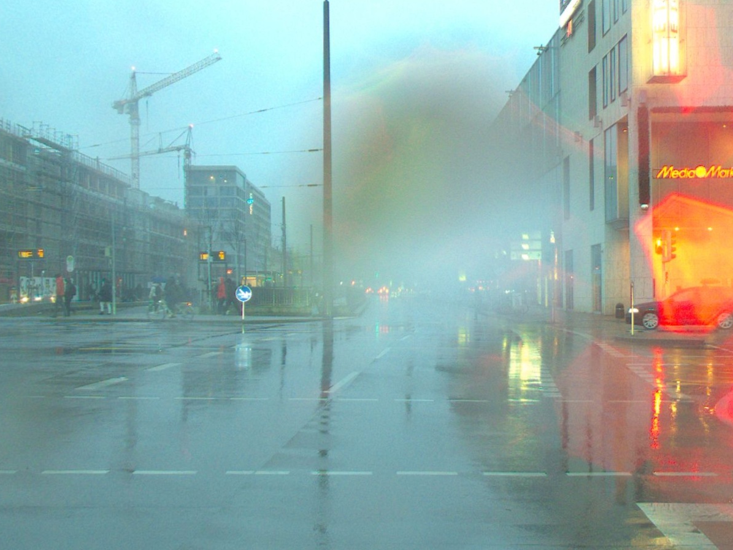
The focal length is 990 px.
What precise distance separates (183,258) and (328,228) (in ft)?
27.9

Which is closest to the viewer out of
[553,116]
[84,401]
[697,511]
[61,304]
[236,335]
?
[697,511]

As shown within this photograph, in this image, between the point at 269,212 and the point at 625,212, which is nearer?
the point at 269,212

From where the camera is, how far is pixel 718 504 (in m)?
6.70

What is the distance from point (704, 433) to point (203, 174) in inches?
1220

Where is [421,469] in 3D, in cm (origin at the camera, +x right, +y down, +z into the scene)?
(44, 151, 807)

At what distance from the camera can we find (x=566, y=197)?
200 ft

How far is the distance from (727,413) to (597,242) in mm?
41658

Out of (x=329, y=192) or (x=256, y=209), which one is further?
(x=329, y=192)

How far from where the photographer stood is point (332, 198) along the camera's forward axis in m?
46.0

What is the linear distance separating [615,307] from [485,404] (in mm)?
10174

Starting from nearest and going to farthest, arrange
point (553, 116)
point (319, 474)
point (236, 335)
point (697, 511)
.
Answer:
1. point (697, 511)
2. point (319, 474)
3. point (236, 335)
4. point (553, 116)

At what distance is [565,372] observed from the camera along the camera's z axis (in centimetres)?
5571

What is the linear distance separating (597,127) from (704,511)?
153 feet

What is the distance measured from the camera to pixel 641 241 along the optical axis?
44404 millimetres

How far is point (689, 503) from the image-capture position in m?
6.66

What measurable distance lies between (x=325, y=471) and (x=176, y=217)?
1275 inches

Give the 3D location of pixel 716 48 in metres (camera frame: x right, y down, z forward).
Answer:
(3.83, -2.37, 10.60)

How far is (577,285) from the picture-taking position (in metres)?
57.8

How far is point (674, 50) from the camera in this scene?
423 inches

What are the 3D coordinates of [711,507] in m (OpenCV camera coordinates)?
(2.39, 1.54, 6.68)

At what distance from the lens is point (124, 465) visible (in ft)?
27.3

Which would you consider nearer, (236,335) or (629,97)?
(236,335)
